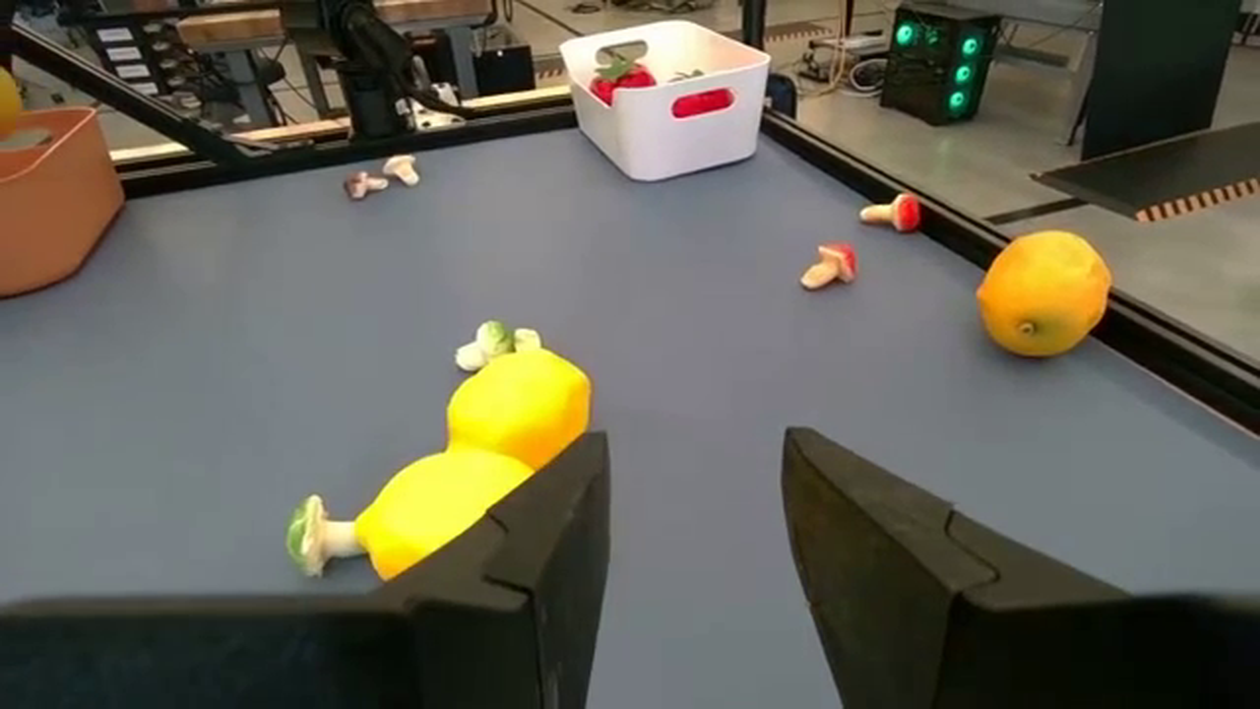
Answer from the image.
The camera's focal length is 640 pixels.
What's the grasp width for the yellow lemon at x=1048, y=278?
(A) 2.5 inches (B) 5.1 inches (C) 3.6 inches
A
